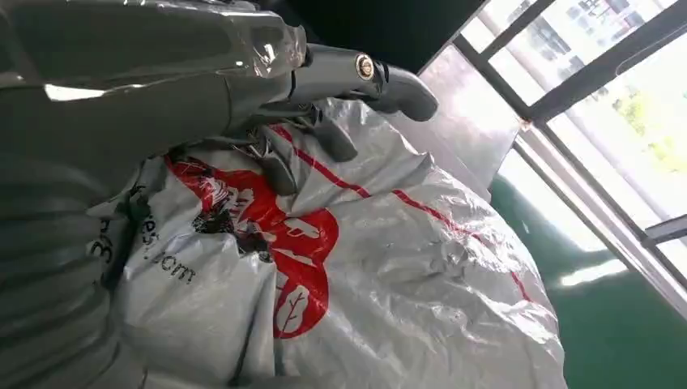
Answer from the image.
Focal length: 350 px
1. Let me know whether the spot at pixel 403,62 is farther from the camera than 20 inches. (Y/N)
N
